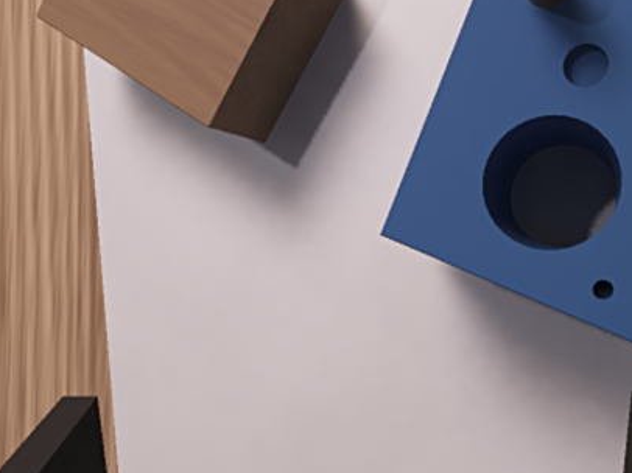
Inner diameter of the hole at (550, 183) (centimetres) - 3.8 cm
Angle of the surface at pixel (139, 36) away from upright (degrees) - 90°
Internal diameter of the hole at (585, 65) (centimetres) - 1.2 cm
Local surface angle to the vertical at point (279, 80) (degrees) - 0°
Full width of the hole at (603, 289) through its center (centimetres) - 0.6 cm
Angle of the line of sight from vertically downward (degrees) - 22°
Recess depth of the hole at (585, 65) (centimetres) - 0.5 cm
